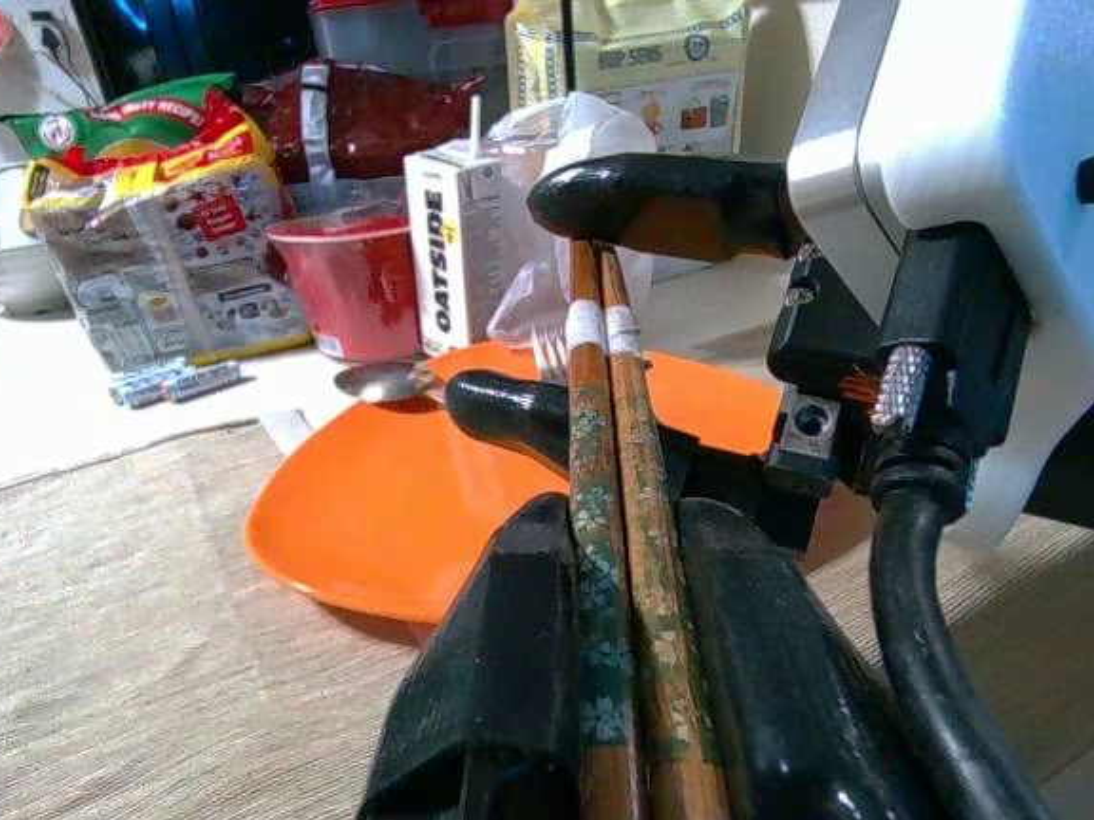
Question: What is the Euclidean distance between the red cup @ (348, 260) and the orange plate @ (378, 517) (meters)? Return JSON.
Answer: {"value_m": 0.207}

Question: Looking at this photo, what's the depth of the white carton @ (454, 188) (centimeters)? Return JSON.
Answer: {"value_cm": 40.6}

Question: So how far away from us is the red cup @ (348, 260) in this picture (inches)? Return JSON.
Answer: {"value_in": 17.9}

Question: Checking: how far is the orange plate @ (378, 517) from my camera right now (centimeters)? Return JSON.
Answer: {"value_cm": 31.0}

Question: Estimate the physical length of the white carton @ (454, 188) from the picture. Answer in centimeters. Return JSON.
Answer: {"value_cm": 11.1}

